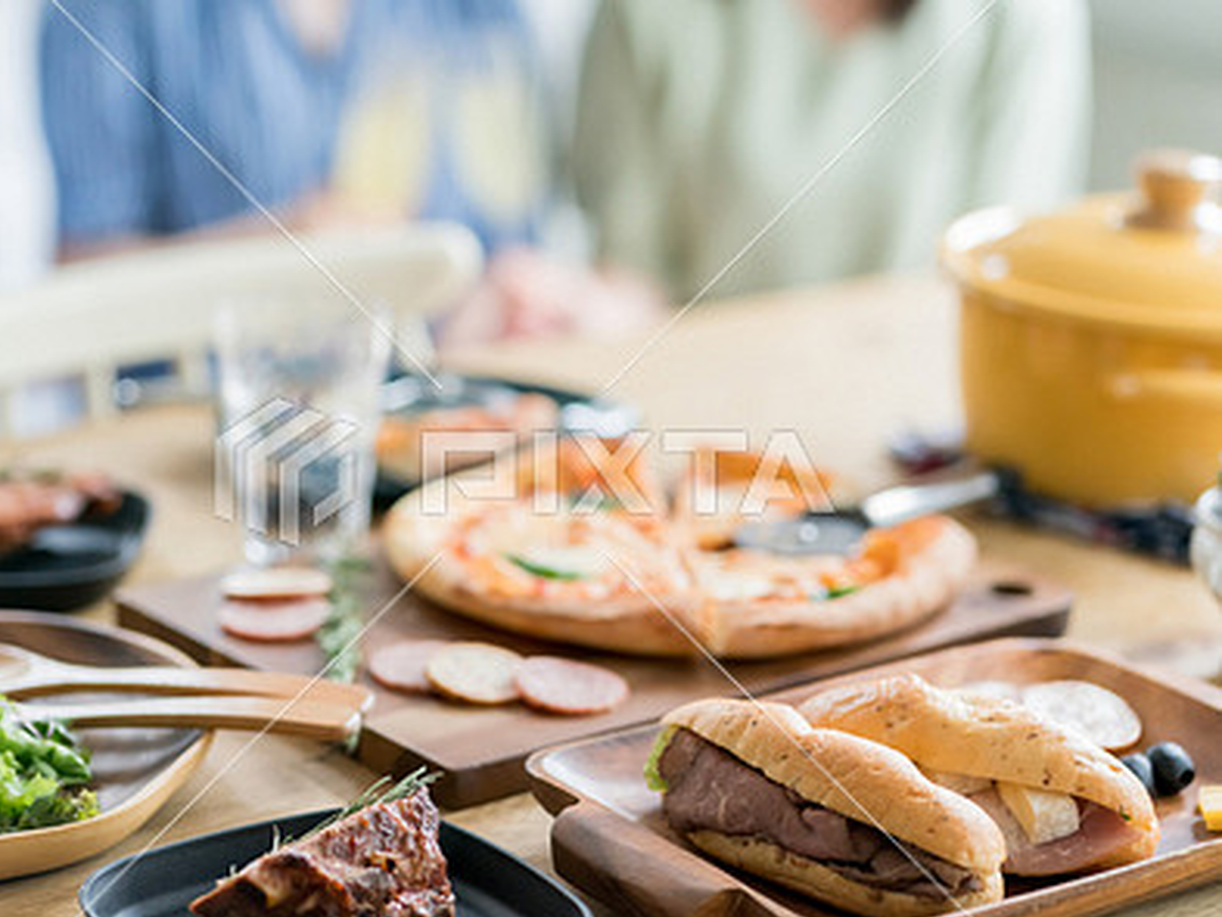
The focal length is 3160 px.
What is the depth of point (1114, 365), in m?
1.53
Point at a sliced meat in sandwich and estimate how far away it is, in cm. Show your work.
Location: (822, 812)
Opposite edges: (654, 747), (1002, 884)
Size in pixels = √((1002 − 654)² + (884 − 747)²) = 374 px
Real size ≈ 13.3 cm
Depth = focal length × real size / size in pixels = 3160 × 13.3 / 374 = 112.4 cm
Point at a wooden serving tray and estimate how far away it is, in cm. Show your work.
Location: (517, 732)
Opposite edges: (135, 629), (1058, 629)
Size in pixels = 1058 − 135 = 923 px
Real size ≈ 39.0 cm
Depth = focal length × real size / size in pixels = 3160 × 39.0 / 923 = 133.5 cm
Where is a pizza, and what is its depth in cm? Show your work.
Location: (657, 564)
Opposite edges: (384, 533), (949, 595)
Size in pixels = √((949 − 384)² + (595 − 533)²) = 568 px
Real size ≈ 25.8 cm
Depth = focal length × real size / size in pixels = 3160 × 25.8 / 568 = 143.5 cm
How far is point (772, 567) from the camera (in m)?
1.45
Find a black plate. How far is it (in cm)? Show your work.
Location: (212, 856)
Opposite edges: (88, 881), (586, 912)
Size in pixels = √((586 − 88)² + (912 − 881)²) = 499 px
Real size ≈ 17.7 cm
Depth = focal length × real size / size in pixels = 3160 × 17.7 / 499 = 112.1 cm
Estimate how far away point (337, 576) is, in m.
1.45
